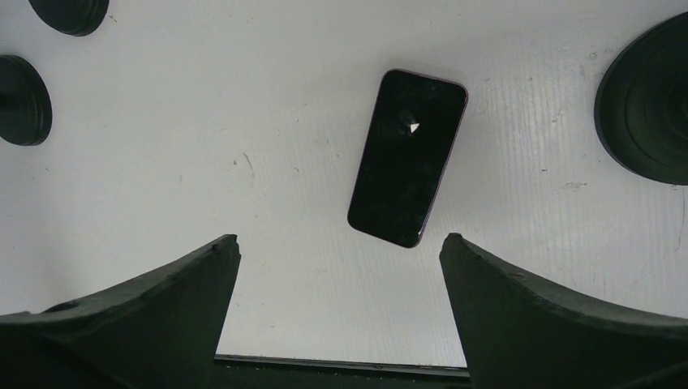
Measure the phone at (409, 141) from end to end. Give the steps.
Physical size ≈ 14.4 cm
Edge pixels: (383, 239), (428, 76)
Size in the image = sqrt((428 - 383)^2 + (239 - 76)^2) = 169 px
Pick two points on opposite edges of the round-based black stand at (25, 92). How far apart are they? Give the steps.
Physical size ≈ 10.4 cm
Edge pixels: (25, 61), (25, 145)
Size in the image = 145 - 61 = 84 px
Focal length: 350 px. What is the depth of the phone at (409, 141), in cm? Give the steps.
Distance = focal length * physical size / size in the image = 350 * 14.4 / 169 = 29.8 cm
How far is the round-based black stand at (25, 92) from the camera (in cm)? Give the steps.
Distance = focal length * physical size / size in the image = 350 * 10.4 / 84 = 43.3 cm
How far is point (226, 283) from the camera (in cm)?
13.2
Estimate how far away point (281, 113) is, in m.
0.33
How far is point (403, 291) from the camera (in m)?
0.34
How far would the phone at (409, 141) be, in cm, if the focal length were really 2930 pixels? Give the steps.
Distance = focal length * physical size / size in the image = 2930 * 14.4 / 169 = 249.7 cm
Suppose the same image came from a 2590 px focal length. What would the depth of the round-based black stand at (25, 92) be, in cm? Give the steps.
Distance = focal length * physical size / size in the image = 2590 * 10.4 / 84 = 320.7 cm
